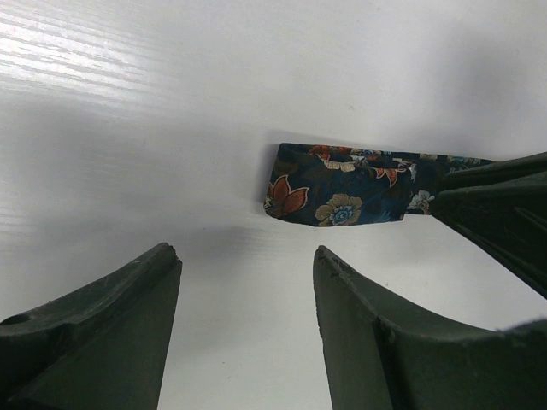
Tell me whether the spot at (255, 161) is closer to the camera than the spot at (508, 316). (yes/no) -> yes
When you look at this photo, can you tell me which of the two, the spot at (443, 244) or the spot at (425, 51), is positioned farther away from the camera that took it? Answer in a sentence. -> That's the spot at (443, 244).
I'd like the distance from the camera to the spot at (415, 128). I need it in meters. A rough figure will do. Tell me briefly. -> Around 0.24 metres.
